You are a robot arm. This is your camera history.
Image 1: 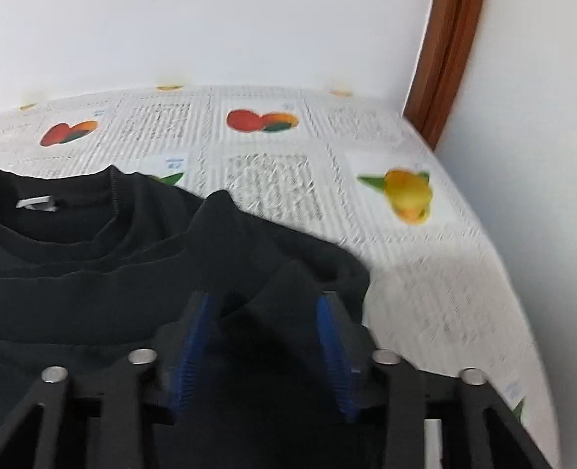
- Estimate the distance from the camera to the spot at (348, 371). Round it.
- Depth: 8 cm.
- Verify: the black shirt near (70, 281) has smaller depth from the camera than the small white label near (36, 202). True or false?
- True
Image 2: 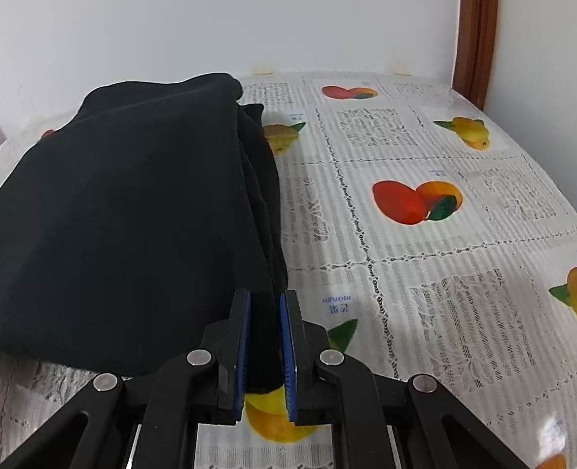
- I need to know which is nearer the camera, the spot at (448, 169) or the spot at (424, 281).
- I'd say the spot at (424, 281).
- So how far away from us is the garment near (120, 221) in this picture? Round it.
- Close to 14 cm.
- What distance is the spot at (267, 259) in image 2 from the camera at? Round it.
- Approximately 14 cm.
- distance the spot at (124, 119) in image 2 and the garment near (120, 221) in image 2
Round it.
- Approximately 12 cm.
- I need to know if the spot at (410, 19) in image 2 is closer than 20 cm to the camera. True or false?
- False
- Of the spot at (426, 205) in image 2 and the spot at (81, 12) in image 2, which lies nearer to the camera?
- That would be the spot at (426, 205) in image 2.
